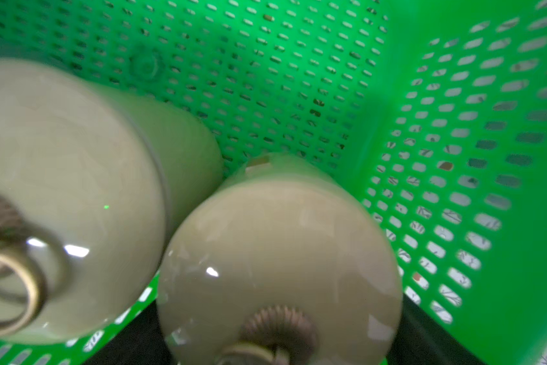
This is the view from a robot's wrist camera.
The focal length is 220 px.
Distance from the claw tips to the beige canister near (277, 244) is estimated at 4.6 centimeters.
